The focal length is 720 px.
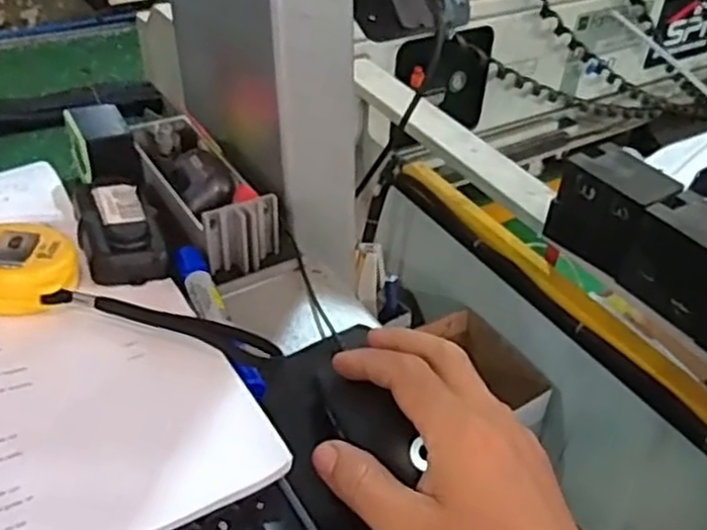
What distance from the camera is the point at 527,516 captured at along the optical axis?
0.981ft

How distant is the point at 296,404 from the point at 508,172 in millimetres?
942

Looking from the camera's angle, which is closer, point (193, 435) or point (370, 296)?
point (193, 435)

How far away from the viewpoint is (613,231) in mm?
1002

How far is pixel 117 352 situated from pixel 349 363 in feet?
0.438

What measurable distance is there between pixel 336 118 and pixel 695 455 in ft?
3.211

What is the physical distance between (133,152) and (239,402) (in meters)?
0.260

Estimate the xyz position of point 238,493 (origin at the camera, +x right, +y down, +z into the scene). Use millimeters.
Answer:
(-50, 103, 326)

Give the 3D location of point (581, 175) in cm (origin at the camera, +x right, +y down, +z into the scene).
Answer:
(33.2, -12.8, 102.5)

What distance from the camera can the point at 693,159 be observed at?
1.196 metres

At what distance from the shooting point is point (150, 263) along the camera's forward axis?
1.553 ft

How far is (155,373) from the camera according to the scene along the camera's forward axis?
1.304 ft

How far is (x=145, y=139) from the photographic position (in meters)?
0.581

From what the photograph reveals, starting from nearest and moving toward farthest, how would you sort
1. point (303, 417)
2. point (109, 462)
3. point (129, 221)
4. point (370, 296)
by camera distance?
point (109, 462) → point (303, 417) → point (129, 221) → point (370, 296)

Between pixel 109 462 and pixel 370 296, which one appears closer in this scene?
pixel 109 462

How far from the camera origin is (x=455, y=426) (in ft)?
1.056

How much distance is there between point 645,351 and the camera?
3.699 feet

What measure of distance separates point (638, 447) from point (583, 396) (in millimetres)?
141

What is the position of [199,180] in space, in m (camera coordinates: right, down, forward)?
(-0.108, -0.060, 0.538)

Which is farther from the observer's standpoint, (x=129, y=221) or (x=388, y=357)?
(x=129, y=221)

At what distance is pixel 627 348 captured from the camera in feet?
3.671

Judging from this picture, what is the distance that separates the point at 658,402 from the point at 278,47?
0.845 metres

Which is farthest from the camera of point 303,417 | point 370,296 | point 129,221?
point 370,296
